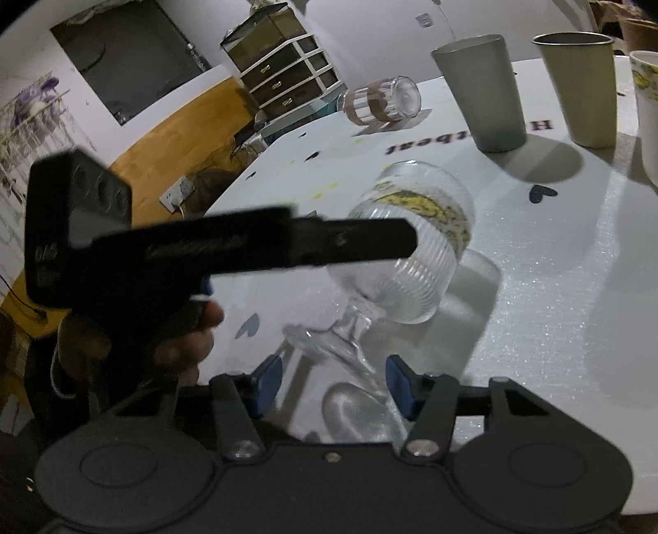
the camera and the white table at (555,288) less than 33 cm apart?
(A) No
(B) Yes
B
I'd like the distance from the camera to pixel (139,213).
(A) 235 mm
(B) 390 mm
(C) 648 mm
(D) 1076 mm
D
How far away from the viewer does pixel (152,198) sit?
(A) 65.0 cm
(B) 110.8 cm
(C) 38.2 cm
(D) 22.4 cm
B
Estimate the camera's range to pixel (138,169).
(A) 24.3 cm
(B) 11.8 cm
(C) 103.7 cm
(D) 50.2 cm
C
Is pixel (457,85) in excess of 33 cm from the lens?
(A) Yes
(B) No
B
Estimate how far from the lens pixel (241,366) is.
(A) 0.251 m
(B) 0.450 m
A
